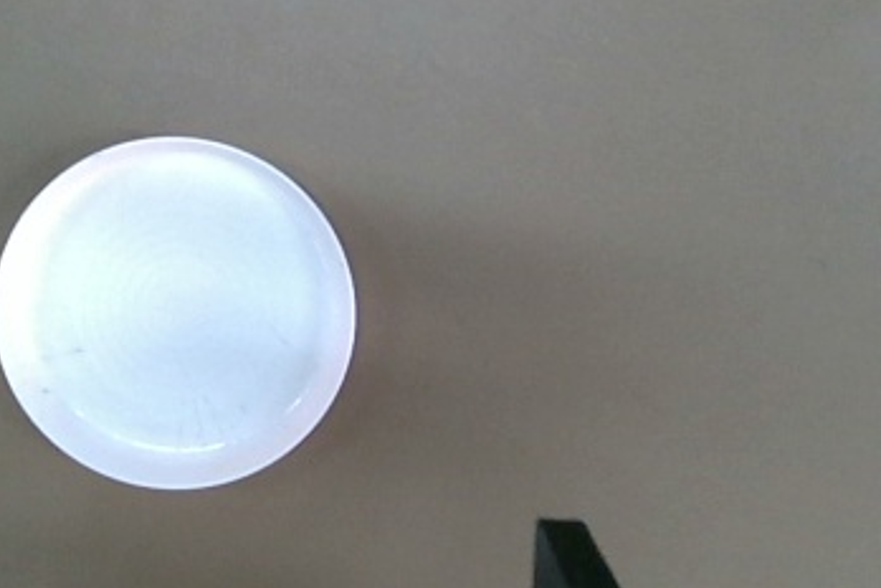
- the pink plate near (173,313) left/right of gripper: Left
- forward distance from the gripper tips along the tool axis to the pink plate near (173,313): 34.7 centimetres
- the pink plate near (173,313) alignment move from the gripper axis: 6.3 centimetres to the left, then 4.7 centimetres down
